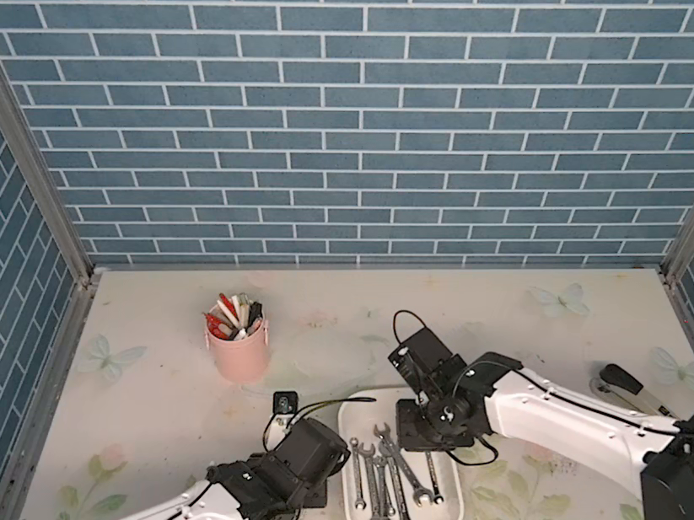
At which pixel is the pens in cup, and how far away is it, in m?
(236, 316), 1.032 m
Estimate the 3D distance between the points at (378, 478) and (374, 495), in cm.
2.6
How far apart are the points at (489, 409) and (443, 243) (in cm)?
64.4
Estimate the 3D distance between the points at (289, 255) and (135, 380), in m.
0.386
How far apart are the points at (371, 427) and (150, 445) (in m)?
0.351
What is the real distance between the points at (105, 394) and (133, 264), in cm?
33.1
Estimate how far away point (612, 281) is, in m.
1.231
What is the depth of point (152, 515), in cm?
53.3
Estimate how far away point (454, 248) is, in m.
1.233
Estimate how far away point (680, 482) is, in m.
0.481
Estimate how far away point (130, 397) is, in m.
1.051
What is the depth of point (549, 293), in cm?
120.3
